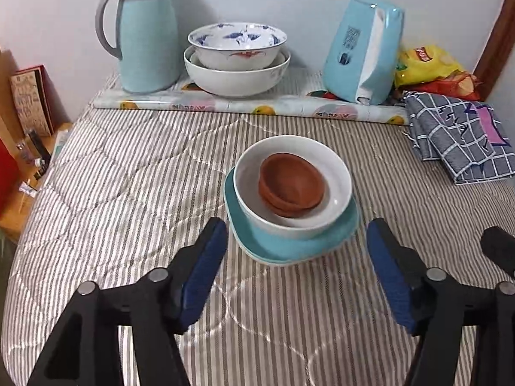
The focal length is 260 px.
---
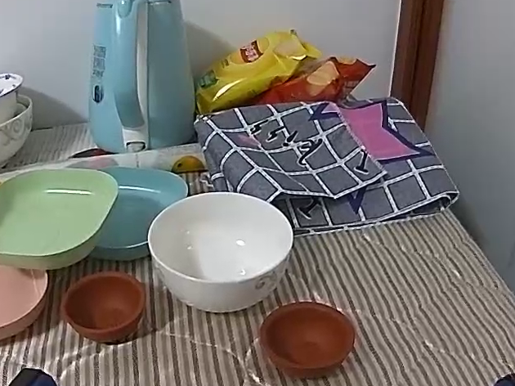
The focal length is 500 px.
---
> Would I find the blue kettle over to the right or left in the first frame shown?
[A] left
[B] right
[B] right
